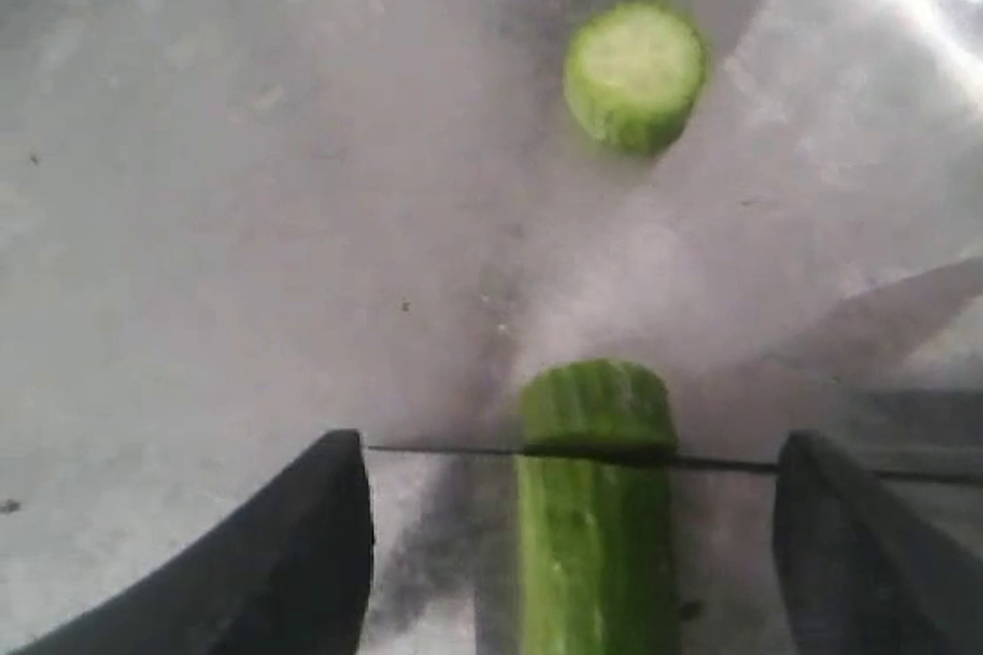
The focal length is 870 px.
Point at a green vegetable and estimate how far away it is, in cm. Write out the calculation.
Position in the image: (601, 565)
Edge pixels: (519, 544), (669, 542)
Apparent size = sqrt((669 - 519)**2 + (544 - 542)**2) = 150 px
Actual size ~ 2.3 cm
Distance from the camera = focal length * actual size / apparent size = 870 * 2.3 / 150 = 13.3 cm
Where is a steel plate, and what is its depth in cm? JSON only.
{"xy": [264, 231], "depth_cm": 16.2}
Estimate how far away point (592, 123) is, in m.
0.166
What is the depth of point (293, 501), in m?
0.095
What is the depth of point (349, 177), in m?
0.165
